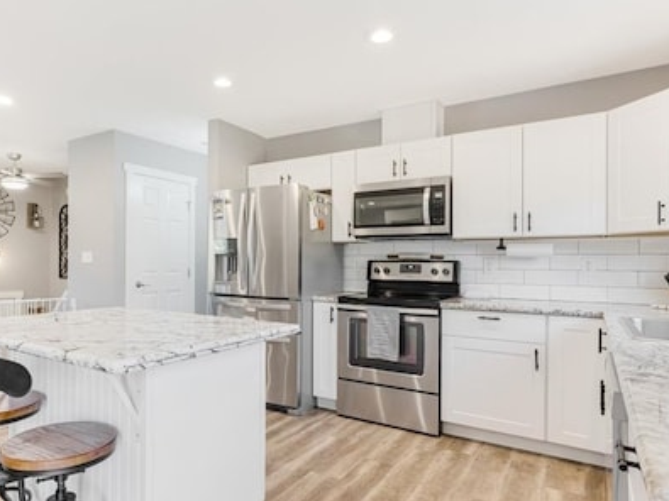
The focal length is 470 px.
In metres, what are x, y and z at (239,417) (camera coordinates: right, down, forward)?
(-0.39, 0.68, 1.86)

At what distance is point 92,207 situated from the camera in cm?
456

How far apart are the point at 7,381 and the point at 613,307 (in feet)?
10.6

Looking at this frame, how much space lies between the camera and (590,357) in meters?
2.90

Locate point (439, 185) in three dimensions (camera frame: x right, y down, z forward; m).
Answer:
(0.74, -0.46, 3.54)

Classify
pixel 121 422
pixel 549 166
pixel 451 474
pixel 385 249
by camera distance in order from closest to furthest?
pixel 121 422 < pixel 451 474 < pixel 549 166 < pixel 385 249

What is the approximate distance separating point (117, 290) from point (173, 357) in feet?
11.3

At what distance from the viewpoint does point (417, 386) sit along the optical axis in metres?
3.34

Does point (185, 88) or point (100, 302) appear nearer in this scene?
point (185, 88)

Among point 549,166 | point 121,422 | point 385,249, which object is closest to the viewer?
point 121,422

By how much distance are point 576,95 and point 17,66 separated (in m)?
3.89

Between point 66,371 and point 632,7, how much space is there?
319 centimetres

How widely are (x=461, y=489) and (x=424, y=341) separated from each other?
102 cm

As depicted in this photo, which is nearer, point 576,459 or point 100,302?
point 576,459

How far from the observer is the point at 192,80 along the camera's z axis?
333cm

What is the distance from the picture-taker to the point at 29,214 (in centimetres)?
656

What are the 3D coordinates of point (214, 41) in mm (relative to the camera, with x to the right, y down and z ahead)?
(-732, -1245, 2781)

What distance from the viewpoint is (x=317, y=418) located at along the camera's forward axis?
356 centimetres

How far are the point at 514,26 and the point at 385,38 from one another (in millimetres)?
690

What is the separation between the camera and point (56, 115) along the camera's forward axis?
158 inches

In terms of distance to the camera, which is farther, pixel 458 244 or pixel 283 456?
pixel 458 244

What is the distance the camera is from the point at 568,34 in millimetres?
2892

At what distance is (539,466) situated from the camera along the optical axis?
289 cm
